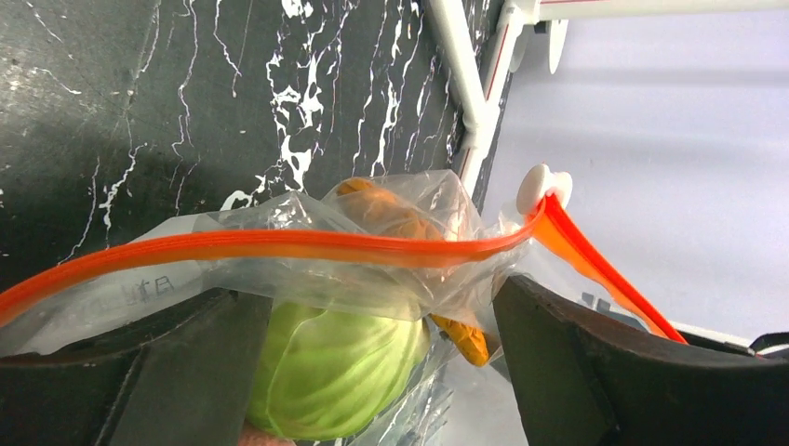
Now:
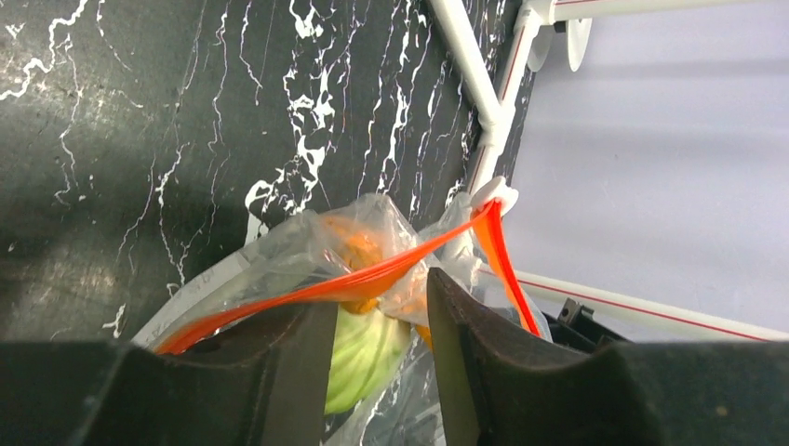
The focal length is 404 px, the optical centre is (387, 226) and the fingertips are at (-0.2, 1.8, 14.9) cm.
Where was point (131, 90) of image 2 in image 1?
[63, 69]
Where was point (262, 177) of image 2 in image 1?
[239, 187]
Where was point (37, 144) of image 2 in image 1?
out of view
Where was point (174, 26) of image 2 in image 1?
out of view
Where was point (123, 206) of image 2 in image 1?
[51, 232]
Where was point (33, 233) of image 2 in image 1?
out of view
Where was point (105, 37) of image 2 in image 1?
out of view
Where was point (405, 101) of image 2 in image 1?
[395, 98]
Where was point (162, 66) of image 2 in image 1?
[108, 38]
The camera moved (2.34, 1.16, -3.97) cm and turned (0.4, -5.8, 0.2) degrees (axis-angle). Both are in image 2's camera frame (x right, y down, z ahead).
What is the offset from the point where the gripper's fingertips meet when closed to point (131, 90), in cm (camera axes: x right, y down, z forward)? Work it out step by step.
Match in image 1: (63, 69)
Lens distortion: small
With the camera's turn undone = (63, 69) rotated by (-0.4, 5.8, -0.2) degrees = (126, 84)
Parallax in y = 84 - 90 = -6 px, too small to triangulate
Estimated depth ≈ 17.3 cm
Right of the camera ≈ -11.1 cm
Down from the camera ≈ -5.9 cm
Offset = (right, down, depth) - fingertips = (-11.1, -5.9, 17.3) - (-0.2, 1.8, 14.9) = (-10.9, -7.7, 2.4) cm
Between the fingers? no
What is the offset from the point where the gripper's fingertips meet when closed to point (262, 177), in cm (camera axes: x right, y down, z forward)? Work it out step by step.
Match in image 1: (239, 187)
Lens distortion: small
With the camera's turn undone = (239, 187) rotated by (-0.4, 5.8, -0.2) degrees = (284, 191)
Parallax in x = 284 - 262 = 22 px
Pixels from centre = 284 - 387 = -103 px
Depth = (focal length × move right - pixels from centre × move ahead) / parallax = (404 × 2.34 - (-103) × (-3.97)) / 22 = (945.36 - 408.91) / 22 = 536.45 / 22 = 24.4 cm
Right of the camera = (x - centre x) × depth / focal length = (262 - 387) × 24.4 / 404 = -7.5 cm
Down from the camera = (y - centre y) × depth / focal length = (177 - 226) × 24.4 / 404 = -3.0 cm
Offset = (right, down, depth) - fingertips = (-7.5, -3.0, 24.4) - (-0.2, 1.8, 14.9) = (-7.3, -4.8, 9.5) cm
Between the fingers? no
